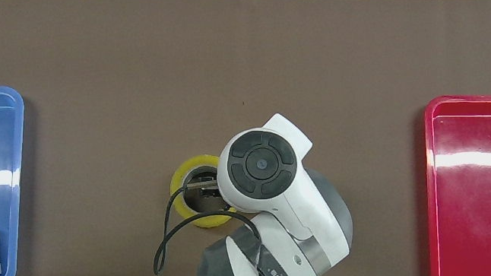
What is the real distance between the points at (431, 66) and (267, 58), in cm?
27.7
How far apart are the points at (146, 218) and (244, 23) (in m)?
0.37
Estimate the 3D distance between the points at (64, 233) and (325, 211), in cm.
49.0
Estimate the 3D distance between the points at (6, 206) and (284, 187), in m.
0.54
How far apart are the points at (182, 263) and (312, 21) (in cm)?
46.6
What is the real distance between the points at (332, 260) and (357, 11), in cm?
53.4
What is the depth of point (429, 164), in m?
0.85
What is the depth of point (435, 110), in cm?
84.9
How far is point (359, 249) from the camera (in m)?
0.85
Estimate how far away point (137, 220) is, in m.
0.85
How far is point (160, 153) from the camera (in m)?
0.87
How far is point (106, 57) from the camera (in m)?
0.89
